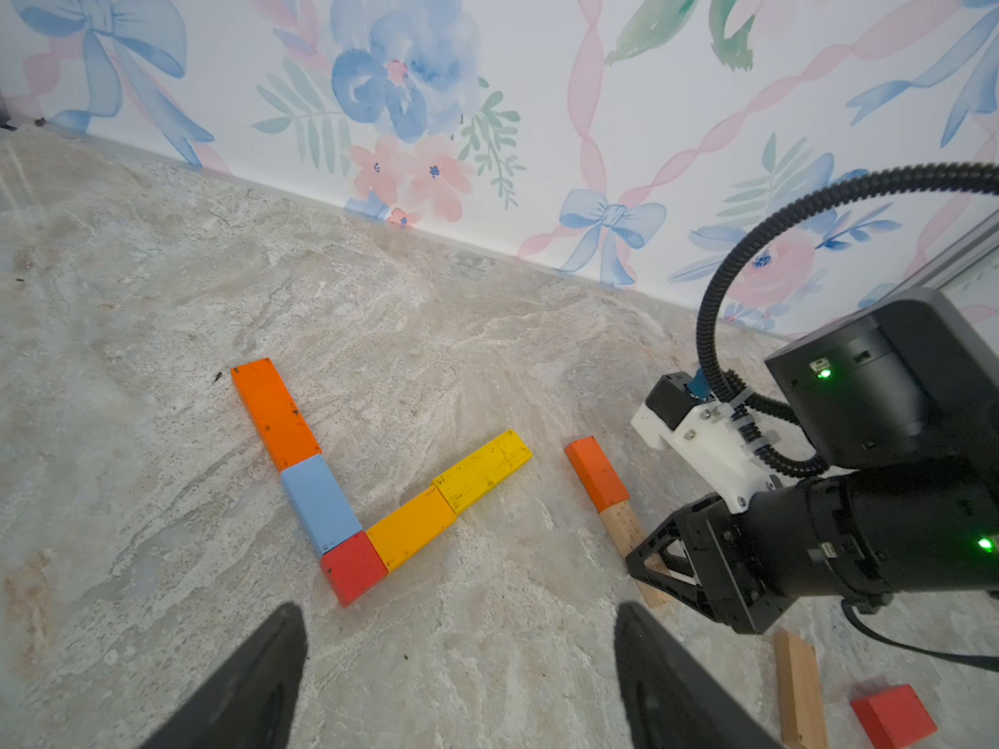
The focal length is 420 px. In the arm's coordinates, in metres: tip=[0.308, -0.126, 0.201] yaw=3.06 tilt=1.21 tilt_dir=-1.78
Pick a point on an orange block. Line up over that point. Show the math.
Orange block: pixel (290, 443)
Spot straight below the gripper: (351, 712)
Error right in the image ~ -0.068 m
Error up in the image ~ 0.139 m
Image right, in the arm's axes = (cos(yaw), sin(yaw)) = (cos(3.06), sin(3.06)) = (-0.997, 0.082)
Image up, in the arm's axes = (-sin(yaw), cos(yaw)) = (-0.082, -0.997)
Move = error right * image right + error up * image up = -0.068 * (-0.997, 0.082) + 0.139 * (-0.082, -0.997) = (0.056, -0.144) m
New position = tip + move = (0.308, -0.126) + (0.056, -0.144) = (0.364, -0.270) m
Length of the move = sqrt(0.056**2 + (-0.144)**2) = 0.155 m
Already lined up (within 0.02 m)? 0.155 >= 0.02, so no
